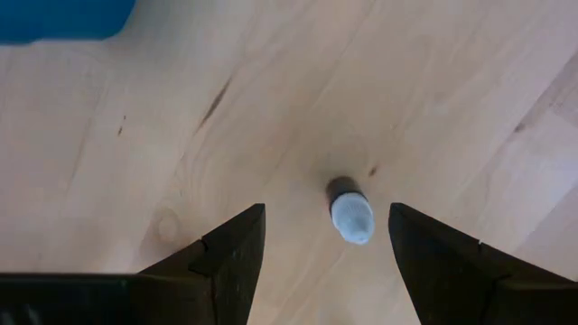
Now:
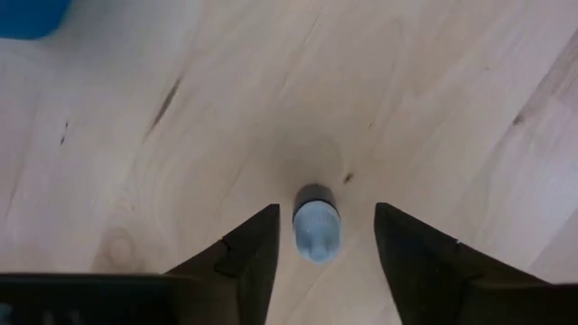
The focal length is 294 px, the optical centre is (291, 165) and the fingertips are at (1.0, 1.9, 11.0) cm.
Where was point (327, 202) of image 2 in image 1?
[359, 193]
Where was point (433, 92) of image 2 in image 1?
[449, 102]
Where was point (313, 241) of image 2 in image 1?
[352, 226]
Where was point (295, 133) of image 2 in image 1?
[329, 132]
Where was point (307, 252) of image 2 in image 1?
[349, 235]
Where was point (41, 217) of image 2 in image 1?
[97, 199]
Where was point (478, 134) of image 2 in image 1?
[484, 139]
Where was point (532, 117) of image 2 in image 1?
[531, 126]
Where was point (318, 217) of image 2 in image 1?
[353, 205]
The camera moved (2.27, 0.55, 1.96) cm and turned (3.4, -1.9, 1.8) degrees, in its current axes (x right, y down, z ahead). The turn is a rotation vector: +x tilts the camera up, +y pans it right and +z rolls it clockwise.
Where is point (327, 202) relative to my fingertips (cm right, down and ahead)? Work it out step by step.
In image 1: (359, 193)
Lens distortion: small
Without the rotation = (359, 193) rotated by (-3.4, 1.9, -1.8) degrees = (371, 209)
Disparity in x = 371 - 327 = 44 px
Pixels from centre = 371 - 291 = 80 px
Depth = (focal length * move right - pixels from centre * move ahead) / disparity = (294 * 2.27 - 80 * 1.96) / 44 = (667.38 - 156.8) / 44 = 510.58 / 44 = 11.6 cm
Right of the camera = (x - centre x) * depth / focal length = (327 - 291) * 11.6 / 294 = 1.4 cm
Down from the camera = (y - centre y) * depth / focal length = (202 - 165) * 11.6 / 294 = 1.5 cm
Offset = (right, down, depth) - fingertips = (1.4, 1.5, 11.6) - (1.0, 1.9, 11.0) = (0.4, -0.4, 0.6) cm
Between the fingers? maybe
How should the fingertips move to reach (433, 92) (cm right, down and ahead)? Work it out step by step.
In image 1: (449, 102)
Lens distortion: small
Without the rotation = (449, 102) rotated by (-3.4, 1.9, -1.8) degrees = (458, 114)
Disparity in x = 458 - 433 = 25 px
Pixels from centre = 458 - 291 = 167 px
Depth = (focal length * move right - pixels from centre * move ahead) / disparity = (294 * 2.27 - 167 * 1.96) / 25 = (667.38 - 327.32) / 25 = 340.06 / 25 = 13.6 cm
Right of the camera = (x - centre x) * depth / focal length = (433 - 291) * 13.6 / 294 = 6.6 cm
Down from the camera = (y - centre y) * depth / focal length = (92 - 165) * 13.6 / 294 = -3.4 cm
Offset = (right, down, depth) - fingertips = (6.6, -3.4, 13.6) - (1.0, 1.9, 11.0) = (5.6, -5.3, 2.6) cm
Between the fingers? no
